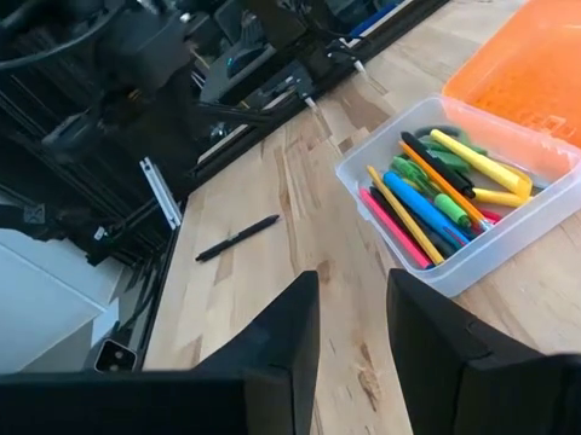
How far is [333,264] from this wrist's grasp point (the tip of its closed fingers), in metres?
0.266

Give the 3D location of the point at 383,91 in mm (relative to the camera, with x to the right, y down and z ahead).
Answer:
(137, -186, 568)

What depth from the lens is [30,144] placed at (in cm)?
280.0

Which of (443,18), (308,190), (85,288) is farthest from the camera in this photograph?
(85,288)

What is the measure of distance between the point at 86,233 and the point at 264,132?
1.459 feet

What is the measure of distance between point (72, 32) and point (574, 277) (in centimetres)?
38.1

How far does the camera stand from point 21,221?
0.785m

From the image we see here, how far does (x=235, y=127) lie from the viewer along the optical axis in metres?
0.845

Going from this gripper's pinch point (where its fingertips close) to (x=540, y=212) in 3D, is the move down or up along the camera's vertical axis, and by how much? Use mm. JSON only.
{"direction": "up", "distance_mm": 22}

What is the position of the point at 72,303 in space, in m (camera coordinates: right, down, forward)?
(-1.685, 0.670, 3.128)

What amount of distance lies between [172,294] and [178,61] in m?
0.331

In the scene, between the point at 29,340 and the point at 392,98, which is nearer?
the point at 392,98

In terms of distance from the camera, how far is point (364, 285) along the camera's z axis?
32.6 cm

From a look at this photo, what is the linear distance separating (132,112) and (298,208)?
22.3 centimetres

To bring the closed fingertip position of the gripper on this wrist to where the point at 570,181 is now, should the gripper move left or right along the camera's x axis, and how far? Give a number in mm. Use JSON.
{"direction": "right", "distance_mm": 154}

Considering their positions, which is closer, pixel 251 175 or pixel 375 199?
pixel 375 199

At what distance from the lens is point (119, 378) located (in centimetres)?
3.6

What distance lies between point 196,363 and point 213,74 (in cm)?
108.5

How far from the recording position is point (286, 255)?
43.3cm

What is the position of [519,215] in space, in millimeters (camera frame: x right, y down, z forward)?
(142, -1, 234)

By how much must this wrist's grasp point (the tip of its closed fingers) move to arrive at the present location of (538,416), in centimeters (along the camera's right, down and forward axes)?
(1.0, 0.3, -6.7)

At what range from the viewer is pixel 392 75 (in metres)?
0.584

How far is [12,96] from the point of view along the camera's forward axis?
264.3cm

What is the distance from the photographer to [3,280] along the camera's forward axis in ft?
9.605

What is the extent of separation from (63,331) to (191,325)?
3330mm

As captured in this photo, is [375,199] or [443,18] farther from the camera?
[443,18]

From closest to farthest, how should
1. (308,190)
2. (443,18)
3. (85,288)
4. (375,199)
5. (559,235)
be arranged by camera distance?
(559,235) < (375,199) < (308,190) < (443,18) < (85,288)
